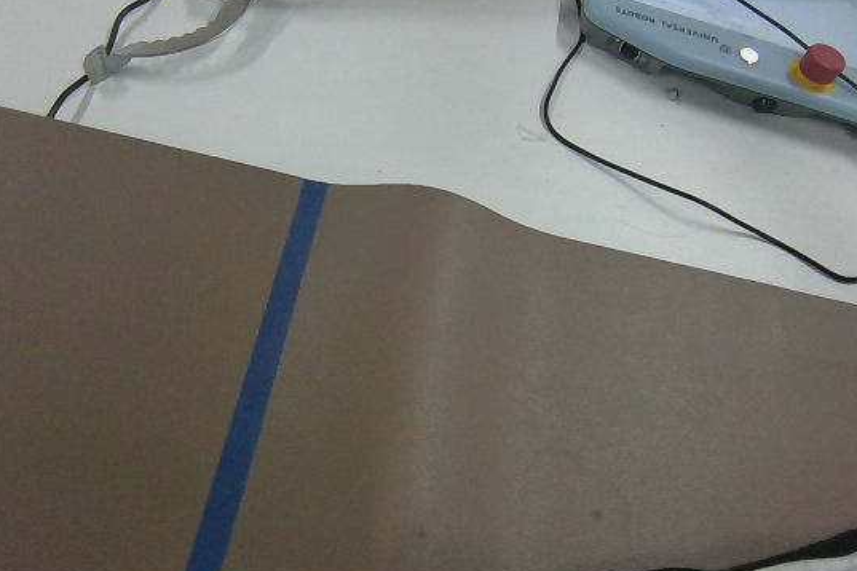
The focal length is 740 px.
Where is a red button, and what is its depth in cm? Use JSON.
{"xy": [821, 64], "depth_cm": 52.6}
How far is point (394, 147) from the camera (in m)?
0.471
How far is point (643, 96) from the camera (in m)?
0.547
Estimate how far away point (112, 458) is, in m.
0.229
